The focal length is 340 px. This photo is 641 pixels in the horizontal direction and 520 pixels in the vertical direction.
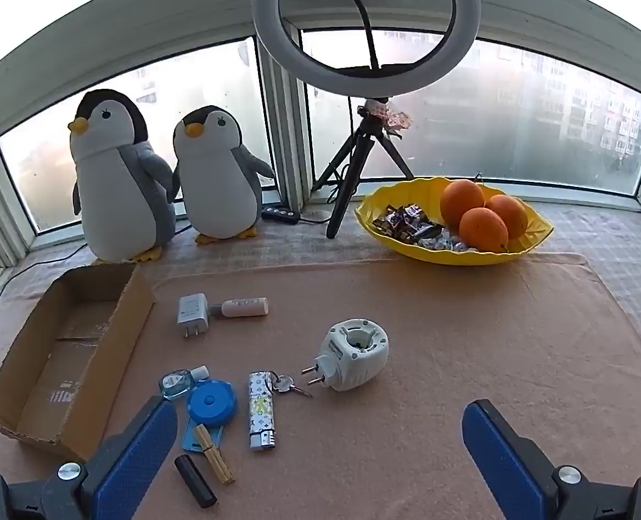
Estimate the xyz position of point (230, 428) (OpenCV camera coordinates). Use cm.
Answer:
(-8.6, 15.6, 28.3)

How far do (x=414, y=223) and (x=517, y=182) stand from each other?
1.090ft

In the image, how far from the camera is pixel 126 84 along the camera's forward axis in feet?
1.520

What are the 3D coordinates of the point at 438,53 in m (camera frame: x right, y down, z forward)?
(0.142, -0.259, 0.344)

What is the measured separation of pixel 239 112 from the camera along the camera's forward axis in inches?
20.74

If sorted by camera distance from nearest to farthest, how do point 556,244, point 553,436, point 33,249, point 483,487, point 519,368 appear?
point 483,487, point 553,436, point 519,368, point 556,244, point 33,249

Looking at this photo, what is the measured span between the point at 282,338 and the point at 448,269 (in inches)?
9.48

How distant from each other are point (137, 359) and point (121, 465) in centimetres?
34.1

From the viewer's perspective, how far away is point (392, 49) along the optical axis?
0.464 m

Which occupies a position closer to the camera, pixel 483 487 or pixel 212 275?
pixel 483 487

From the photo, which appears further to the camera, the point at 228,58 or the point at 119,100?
the point at 228,58

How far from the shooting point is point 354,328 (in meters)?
0.316

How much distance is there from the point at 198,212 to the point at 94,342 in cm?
25.1

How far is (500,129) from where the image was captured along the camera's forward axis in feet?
1.810

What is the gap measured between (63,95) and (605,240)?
1054mm

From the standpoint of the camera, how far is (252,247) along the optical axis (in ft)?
1.697

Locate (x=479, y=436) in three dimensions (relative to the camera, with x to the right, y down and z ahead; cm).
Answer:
(5.0, 5.4, 8.7)

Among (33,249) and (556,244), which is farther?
(33,249)

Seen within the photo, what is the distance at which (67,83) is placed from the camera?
16.06 inches

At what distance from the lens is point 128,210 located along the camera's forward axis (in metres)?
0.476

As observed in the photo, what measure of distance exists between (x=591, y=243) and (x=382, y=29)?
1.684 feet

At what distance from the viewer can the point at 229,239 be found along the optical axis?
0.542 meters

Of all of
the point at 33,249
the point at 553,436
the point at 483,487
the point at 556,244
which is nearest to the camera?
the point at 483,487
